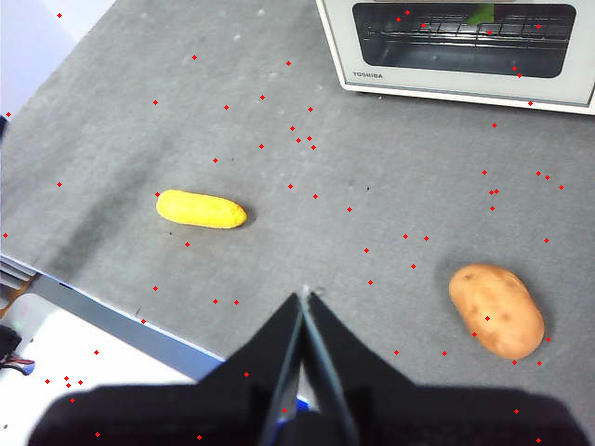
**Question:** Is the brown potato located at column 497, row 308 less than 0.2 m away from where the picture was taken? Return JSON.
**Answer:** {"result": false}

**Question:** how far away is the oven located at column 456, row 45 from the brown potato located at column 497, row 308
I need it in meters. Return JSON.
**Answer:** {"result_m": 0.333}

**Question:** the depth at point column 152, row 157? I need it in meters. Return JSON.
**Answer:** {"result_m": 0.675}

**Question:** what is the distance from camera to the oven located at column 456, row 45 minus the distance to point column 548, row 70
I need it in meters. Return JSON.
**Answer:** {"result_m": 0.074}

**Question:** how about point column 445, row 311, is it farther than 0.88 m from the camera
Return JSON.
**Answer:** {"result": false}

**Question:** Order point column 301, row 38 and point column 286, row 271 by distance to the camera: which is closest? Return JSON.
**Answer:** {"result": "point column 286, row 271"}

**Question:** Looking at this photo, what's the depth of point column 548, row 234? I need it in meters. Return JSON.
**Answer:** {"result_m": 0.435}

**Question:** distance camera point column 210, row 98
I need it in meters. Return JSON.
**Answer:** {"result_m": 0.705}

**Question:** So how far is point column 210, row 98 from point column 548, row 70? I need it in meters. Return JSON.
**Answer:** {"result_m": 0.493}

